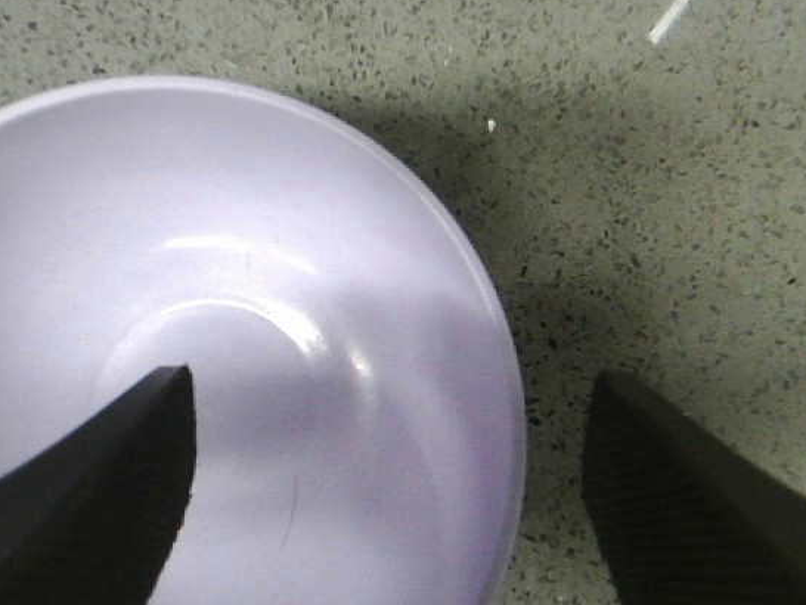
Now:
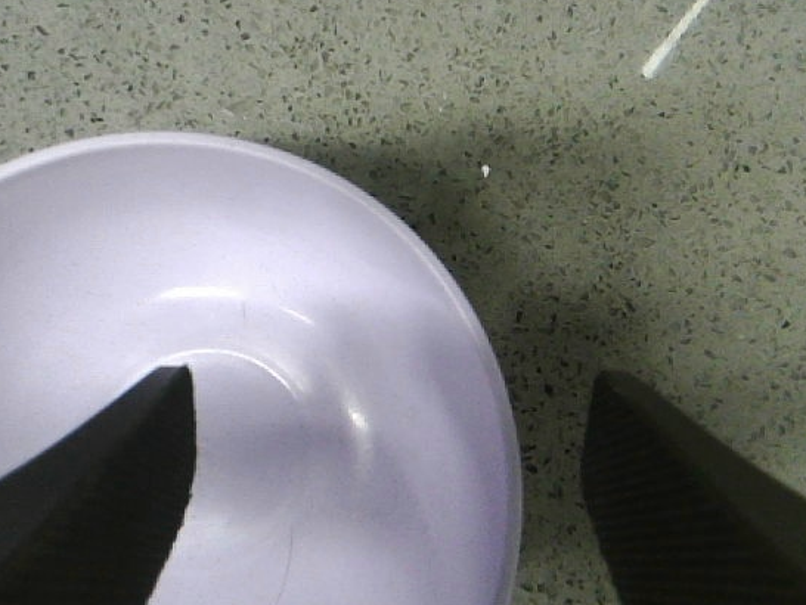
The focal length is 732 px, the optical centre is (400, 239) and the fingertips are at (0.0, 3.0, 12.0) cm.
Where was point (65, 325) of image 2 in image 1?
[67, 274]
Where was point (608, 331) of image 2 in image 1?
[613, 286]
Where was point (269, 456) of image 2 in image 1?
[273, 407]
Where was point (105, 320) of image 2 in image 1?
[108, 270]
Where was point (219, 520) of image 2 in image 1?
[224, 468]
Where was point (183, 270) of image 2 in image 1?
[188, 220]
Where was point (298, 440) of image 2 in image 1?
[302, 391]
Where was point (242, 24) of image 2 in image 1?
out of view
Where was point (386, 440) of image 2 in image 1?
[390, 392]
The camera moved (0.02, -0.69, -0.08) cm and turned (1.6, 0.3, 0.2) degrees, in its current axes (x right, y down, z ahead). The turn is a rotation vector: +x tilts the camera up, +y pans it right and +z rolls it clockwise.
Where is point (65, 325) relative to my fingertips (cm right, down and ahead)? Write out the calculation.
Same point in image 1: (67, 274)
Lens distortion: small
Corrected for the turn = (67, 274) rotated by (-1.6, -0.3, -0.2) degrees = (62, 296)
Parallax in y = 296 − 325 = -29 px
Pixels from centre = 296 − 239 = 57 px
Depth = (focal length × move down − pixels from centre × move ahead) / parallax = (732 × (-0.69) − 57 × (-0.08)) / (-29) = (-505.08 − (-4.56)) / (-29) = -500.52 / (-29) = 17.3 cm
Right of the camera = (x − centre x) × depth / focal length = (65 − 400) × 17.3 / 732 = -7.9 cm
Down from the camera = (y − centre y) × depth / focal length = (325 − 239) × 17.3 / 732 = 2.0 cm
Offset = (right, down, depth) − fingertips = (-7.9, 2.0, 17.3) − (0.0, 3.0, 12.0) = (-7.9, -1.0, 5.3) cm
Between the fingers? no
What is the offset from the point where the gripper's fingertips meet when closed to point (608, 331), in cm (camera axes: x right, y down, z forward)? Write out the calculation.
Same point in image 1: (613, 286)
Lens distortion: small
Corrected for the turn = (613, 286) rotated by (-1.6, -0.3, -0.2) degrees = (610, 306)
Parallax in y = 306 − 331 = -25 px
Pixels from centre = 306 − 239 = 67 px
Depth = (focal length × move down − pixels from centre × move ahead) / parallax = (732 × (-0.69) − 67 × (-0.08)) / (-25) = (-505.08 − (-5.36)) / (-25) = -499.72 / (-25) = 20.0 cm
Right of the camera = (x − centre x) × depth / focal length = (608 − 400) × 20.0 / 732 = 5.7 cm
Down from the camera = (y − centre y) × depth / focal length = (331 − 239) × 20.0 / 732 = 2.5 cm
Offset = (right, down, depth) − fingertips = (5.7, 2.5, 20.0) − (0.0, 3.0, 12.0) = (5.7, -0.5, 8.0) cm
Between the fingers? no
